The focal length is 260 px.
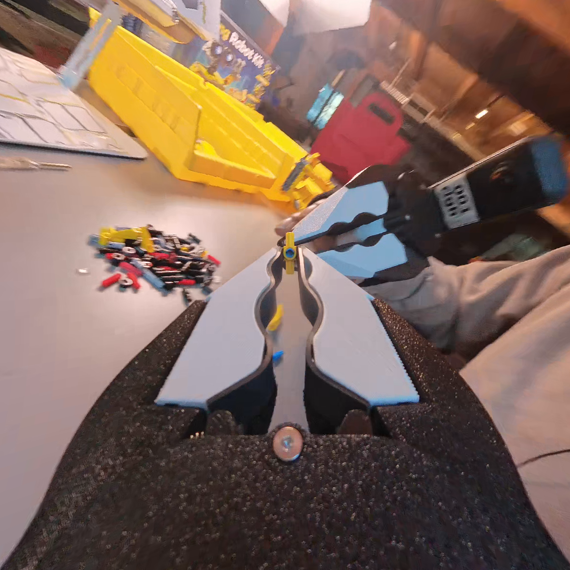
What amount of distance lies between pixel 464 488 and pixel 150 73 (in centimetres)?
49.2

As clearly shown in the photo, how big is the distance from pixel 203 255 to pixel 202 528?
257mm

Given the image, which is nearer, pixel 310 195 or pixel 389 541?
pixel 389 541

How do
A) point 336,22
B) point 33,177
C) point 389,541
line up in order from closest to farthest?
point 389,541
point 33,177
point 336,22

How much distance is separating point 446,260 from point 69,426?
3.939 metres

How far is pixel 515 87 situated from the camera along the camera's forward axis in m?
2.949

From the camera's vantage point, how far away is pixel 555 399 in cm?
20.8

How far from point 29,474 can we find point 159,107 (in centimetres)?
41.1

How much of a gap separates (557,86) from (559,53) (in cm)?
31.3

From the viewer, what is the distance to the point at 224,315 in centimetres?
9.1

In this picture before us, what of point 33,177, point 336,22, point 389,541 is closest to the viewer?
point 389,541

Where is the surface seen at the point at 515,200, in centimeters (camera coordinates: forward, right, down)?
(16.6, 15.3, -5.6)

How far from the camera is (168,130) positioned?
36.2cm

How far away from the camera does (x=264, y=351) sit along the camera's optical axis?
77 mm

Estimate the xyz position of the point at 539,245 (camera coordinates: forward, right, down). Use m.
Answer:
(4.741, 4.809, -0.754)

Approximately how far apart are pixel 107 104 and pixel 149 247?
373 millimetres

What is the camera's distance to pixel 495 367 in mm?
260

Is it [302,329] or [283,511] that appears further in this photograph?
[302,329]

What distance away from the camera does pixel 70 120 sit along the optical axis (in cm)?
30.6

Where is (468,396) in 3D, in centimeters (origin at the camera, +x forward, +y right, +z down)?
(6.4, 4.5, 2.7)

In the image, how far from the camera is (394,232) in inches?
8.11

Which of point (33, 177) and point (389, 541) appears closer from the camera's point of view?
point (389, 541)

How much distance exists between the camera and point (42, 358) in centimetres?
14.3
